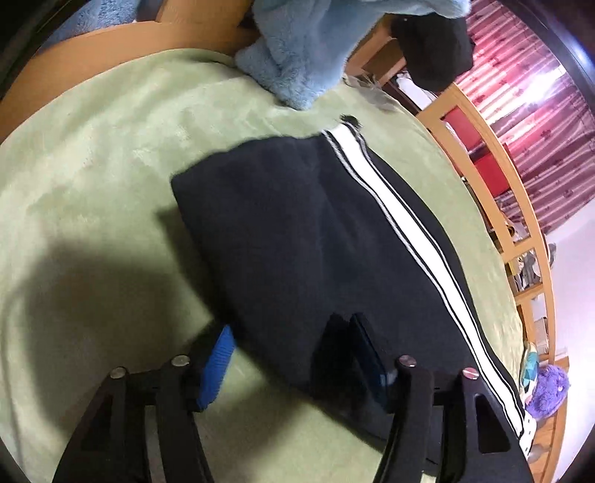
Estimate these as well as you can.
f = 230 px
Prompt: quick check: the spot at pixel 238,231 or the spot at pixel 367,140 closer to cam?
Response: The spot at pixel 238,231

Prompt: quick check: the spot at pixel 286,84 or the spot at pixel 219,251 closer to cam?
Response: The spot at pixel 219,251

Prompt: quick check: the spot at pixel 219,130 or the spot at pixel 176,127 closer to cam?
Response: The spot at pixel 176,127

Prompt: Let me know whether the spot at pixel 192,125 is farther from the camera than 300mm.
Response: No

